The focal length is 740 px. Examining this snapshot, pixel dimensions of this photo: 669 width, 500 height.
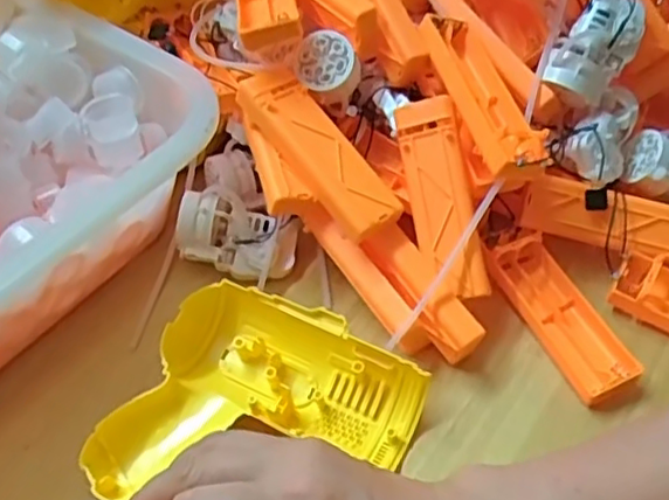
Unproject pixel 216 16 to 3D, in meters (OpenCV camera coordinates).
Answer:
(-0.072, -0.143, 0.455)

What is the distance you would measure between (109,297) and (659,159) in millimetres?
327

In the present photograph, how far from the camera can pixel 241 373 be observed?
0.389 meters

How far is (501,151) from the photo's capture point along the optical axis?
37.2cm

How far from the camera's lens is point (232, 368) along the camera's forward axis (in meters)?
0.389

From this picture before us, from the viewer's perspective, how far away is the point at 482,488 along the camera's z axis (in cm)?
29.3

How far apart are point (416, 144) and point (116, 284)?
0.189 metres

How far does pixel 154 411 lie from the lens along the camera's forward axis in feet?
1.185

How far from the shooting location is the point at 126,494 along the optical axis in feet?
1.122

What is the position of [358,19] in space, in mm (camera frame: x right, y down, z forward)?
(13, -128, 411)

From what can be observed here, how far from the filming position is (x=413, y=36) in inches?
16.38

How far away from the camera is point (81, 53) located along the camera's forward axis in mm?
443

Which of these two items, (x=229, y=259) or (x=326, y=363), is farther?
(x=229, y=259)

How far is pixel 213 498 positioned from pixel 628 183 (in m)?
0.309

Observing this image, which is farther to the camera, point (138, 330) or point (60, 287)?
point (138, 330)

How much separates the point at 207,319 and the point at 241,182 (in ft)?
0.317

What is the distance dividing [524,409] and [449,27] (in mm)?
217

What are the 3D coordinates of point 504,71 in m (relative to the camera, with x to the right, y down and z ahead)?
(0.099, -0.104, 0.431)

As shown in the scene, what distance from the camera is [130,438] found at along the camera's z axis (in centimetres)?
35.4

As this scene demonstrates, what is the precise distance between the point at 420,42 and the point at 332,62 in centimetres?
5.1
